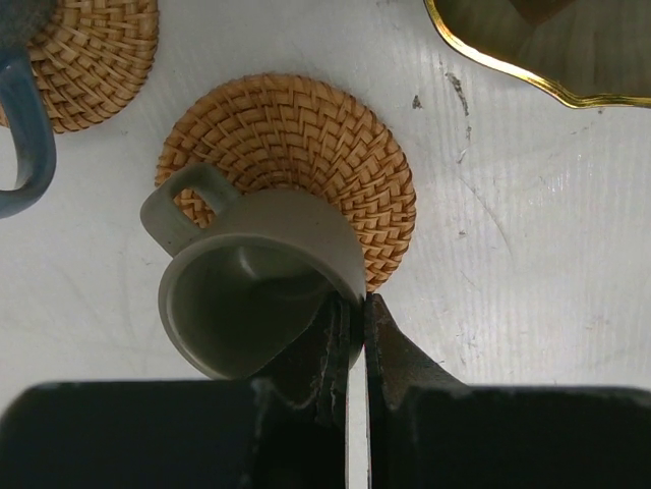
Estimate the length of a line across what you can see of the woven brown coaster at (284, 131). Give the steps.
Physical size: about 9.6 cm
Opposite edges: (190, 108), (414, 220)
Size in pixels = sqrt((414 - 190)^2 + (220 - 108)^2) = 250 px
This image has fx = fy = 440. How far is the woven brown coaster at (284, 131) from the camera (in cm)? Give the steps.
Depth = focal length * physical size / size in pixels = 440 * 9.6 / 250 = 16.9 cm
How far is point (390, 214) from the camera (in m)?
0.181
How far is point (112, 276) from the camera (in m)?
0.199
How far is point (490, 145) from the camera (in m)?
0.176
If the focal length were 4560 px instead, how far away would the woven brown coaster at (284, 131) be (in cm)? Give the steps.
Depth = focal length * physical size / size in pixels = 4560 * 9.6 / 250 = 175.1 cm
